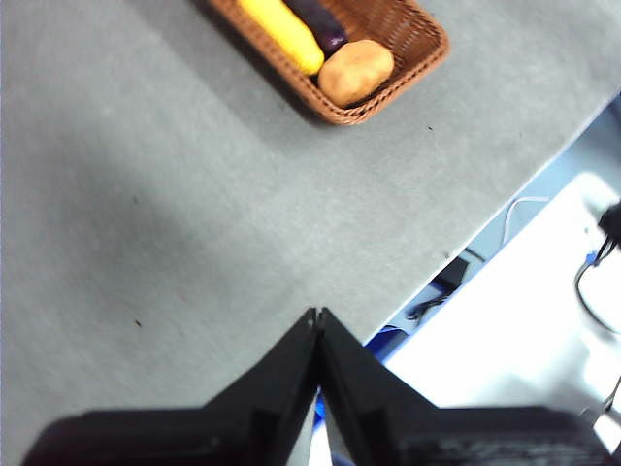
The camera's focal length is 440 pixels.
Prompt: Say how far the basket at (408, 38) is from the spot at (413, 449). No need to be exact. Answer in a sentence.
Response: I'd say 55 cm.

Prompt: Looking at this photo, what's the depth of the basket at (408, 38)? No need to be exact. Tell me briefly.
Response: 53 cm.

Prompt: What's the camera depth reading for the spot at (557, 232)? No need to be exact. Tell me briefly.
Response: 52 cm from the camera.

Prompt: Tell me the distance between the camera and the spot at (413, 449). No need to be exact. Tell me briefly.
Response: Roughly 5 cm from the viewpoint.

Prompt: Relative to the camera, is the spot at (378, 165) farther off than the spot at (282, 392)? (Y/N)
Response: Y

Prompt: What's the as-the-crow-flies distance from the spot at (459, 41) to the spot at (557, 232)? No need to be exact. Tell me briefly.
Response: Straight line: 29 cm.

Prompt: Quick check: how far is the spot at (378, 165) from the spot at (463, 106)? No need to be exact. Tell me briefly.
Response: About 15 cm.

